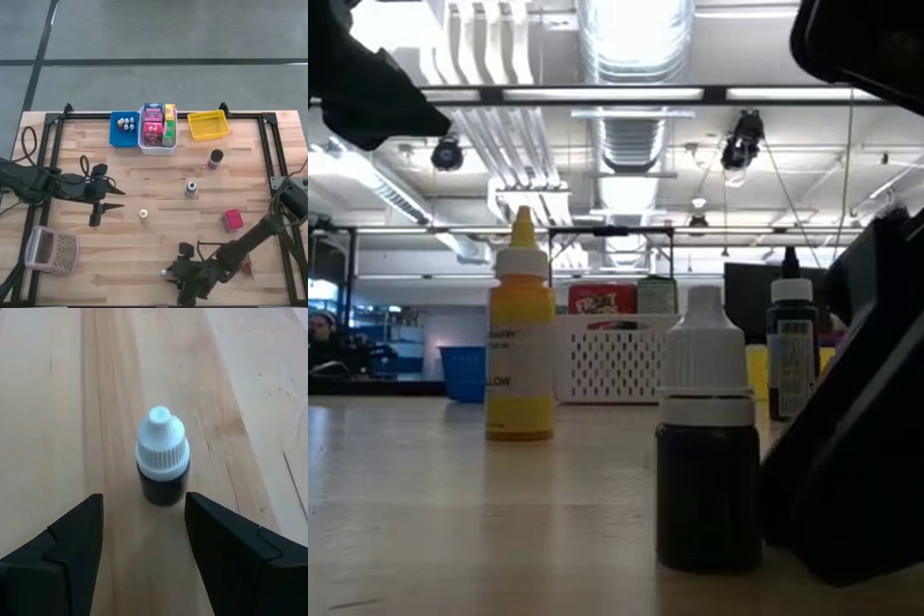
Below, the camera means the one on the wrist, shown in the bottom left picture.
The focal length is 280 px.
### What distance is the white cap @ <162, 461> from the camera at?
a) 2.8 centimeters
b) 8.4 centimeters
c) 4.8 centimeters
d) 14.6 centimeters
b) 8.4 centimeters

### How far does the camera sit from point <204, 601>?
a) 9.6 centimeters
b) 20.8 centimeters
a) 9.6 centimeters

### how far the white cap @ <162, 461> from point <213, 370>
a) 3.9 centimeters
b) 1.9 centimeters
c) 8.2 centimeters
c) 8.2 centimeters

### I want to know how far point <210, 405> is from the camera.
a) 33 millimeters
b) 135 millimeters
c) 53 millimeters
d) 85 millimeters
b) 135 millimeters

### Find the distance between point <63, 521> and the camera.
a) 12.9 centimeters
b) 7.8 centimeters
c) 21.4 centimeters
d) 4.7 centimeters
b) 7.8 centimeters

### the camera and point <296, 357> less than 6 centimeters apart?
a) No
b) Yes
a) No

